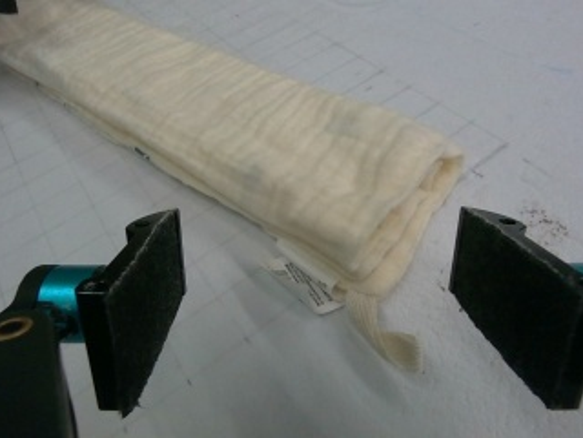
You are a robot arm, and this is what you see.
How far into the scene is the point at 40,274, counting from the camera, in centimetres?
7.2

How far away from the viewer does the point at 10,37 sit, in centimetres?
24.1

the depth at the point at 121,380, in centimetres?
6.6

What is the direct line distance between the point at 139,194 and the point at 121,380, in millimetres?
131

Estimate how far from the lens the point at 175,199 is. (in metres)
0.179

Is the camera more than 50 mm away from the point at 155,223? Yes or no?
yes

